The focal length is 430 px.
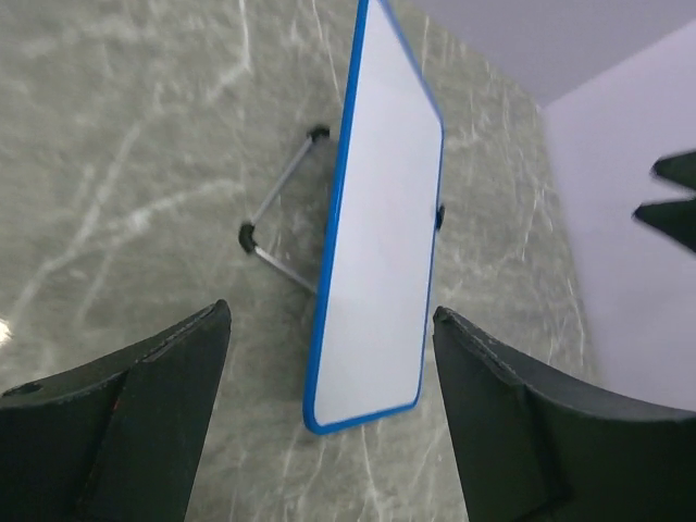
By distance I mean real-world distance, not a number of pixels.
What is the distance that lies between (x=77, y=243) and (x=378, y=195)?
0.203m

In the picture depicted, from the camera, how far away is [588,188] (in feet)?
2.608

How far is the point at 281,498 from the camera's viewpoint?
0.305m

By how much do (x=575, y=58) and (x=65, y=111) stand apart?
2.715ft

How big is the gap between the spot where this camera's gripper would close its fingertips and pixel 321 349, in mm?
100

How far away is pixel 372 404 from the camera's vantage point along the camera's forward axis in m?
0.307

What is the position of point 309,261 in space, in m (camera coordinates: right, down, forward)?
(-0.033, -0.002, 0.383)

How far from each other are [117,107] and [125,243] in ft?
0.349

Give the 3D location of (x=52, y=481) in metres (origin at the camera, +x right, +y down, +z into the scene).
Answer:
(-0.046, 0.034, 0.065)

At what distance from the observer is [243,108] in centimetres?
38.5

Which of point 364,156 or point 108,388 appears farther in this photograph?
point 364,156

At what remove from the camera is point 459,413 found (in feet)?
0.381

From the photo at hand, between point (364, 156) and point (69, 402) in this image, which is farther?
point (364, 156)

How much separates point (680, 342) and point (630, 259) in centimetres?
15.0

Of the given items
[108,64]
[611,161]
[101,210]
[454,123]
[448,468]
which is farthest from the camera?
[611,161]

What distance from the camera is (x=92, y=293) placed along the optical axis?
0.878 ft

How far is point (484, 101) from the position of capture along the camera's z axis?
0.715 metres

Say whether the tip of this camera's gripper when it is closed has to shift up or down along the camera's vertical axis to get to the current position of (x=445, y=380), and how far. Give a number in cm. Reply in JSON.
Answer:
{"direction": "down", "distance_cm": 1.9}

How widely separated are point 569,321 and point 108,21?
0.700m

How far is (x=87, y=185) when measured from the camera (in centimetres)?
28.3

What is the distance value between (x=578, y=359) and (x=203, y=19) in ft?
2.204

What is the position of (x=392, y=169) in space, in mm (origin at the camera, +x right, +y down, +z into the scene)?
(36, -74, 332)

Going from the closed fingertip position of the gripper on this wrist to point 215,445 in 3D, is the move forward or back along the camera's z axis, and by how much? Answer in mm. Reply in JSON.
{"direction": "forward", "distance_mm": 138}

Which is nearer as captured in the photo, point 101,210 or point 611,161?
point 101,210

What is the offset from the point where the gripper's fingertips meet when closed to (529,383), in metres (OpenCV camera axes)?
(0.041, 0.005, -0.069)

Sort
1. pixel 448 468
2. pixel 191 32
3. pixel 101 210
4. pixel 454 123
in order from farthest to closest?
pixel 454 123 > pixel 448 468 > pixel 191 32 > pixel 101 210

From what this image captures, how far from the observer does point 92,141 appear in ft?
0.965
